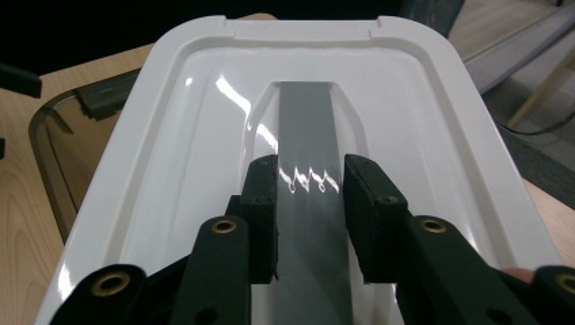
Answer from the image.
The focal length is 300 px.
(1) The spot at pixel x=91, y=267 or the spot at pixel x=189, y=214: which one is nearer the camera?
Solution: The spot at pixel x=91, y=267
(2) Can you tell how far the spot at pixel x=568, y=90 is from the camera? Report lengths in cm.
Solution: 158.0 cm
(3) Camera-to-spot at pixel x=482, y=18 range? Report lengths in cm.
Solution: 211.7 cm
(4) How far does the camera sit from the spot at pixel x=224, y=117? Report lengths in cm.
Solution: 16.5 cm
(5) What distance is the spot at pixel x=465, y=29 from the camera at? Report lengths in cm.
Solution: 199.2 cm
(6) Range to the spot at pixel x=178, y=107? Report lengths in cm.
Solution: 16.9 cm
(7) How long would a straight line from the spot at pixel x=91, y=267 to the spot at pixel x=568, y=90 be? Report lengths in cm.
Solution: 221.2 cm
